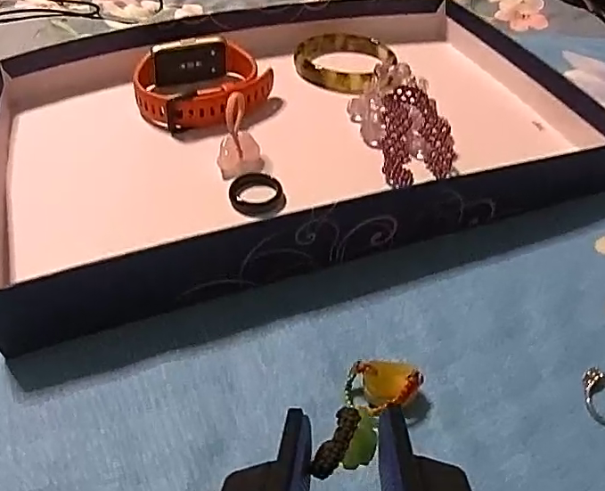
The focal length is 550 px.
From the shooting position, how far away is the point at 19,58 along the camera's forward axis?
27.2 cm

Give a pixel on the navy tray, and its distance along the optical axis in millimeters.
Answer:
[250,276], 191 millimeters

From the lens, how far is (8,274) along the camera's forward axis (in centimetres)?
19.3

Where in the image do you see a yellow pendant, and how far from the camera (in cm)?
(388, 383), 15.9 cm

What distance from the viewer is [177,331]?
181 mm

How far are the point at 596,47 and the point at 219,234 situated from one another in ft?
1.344

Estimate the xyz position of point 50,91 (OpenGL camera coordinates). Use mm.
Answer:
(-146, 90, -285)

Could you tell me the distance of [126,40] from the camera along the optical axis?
0.293m

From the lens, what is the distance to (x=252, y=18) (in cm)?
31.7

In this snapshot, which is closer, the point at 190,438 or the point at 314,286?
the point at 190,438

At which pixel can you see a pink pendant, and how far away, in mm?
(237, 156), 239 mm

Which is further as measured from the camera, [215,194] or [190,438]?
[215,194]

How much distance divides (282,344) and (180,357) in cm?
3.4

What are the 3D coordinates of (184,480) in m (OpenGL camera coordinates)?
(-0.034, -0.065, -0.142)

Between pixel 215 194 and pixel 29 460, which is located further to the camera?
pixel 215 194

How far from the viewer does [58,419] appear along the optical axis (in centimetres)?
15.3

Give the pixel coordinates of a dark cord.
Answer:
[345,429]

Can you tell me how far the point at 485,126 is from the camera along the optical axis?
0.286m

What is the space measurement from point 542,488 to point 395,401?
5.3 cm

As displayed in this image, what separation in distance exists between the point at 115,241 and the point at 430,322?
12.5 cm

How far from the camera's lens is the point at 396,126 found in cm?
25.9

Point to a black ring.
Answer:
(257,196)

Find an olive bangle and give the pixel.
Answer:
(344,62)
